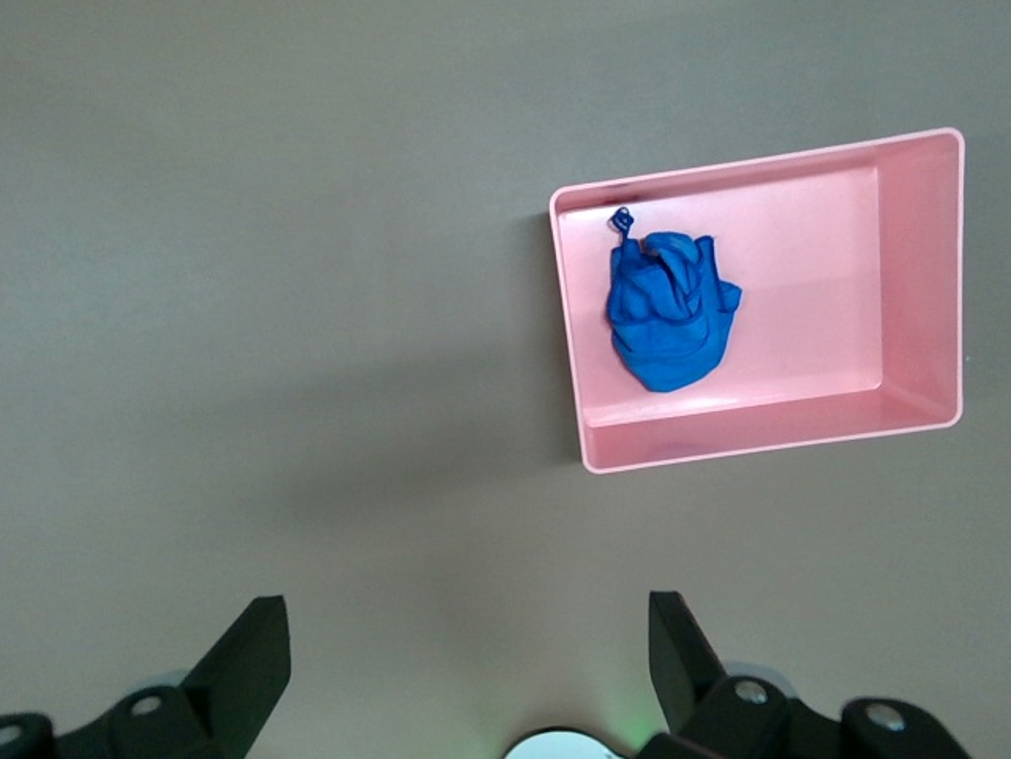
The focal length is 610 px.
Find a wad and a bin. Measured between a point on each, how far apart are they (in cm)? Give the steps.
Wad: pixel (670, 309), depth ~ 55.8 cm
Bin: pixel (924, 285), depth ~ 52.5 cm
Offset in the image plane ~ 21.4 cm
Depth offset = 55.8 - 52.5 = 3.3 cm
Straight-line distance = sqrt(offset in the image plane**2 + depth offset**2) = sqrt(21.4**2 + 3.3**2) = 21.7 cm
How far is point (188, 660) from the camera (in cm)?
70.0
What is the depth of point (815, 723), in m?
0.104
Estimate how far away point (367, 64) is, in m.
0.557
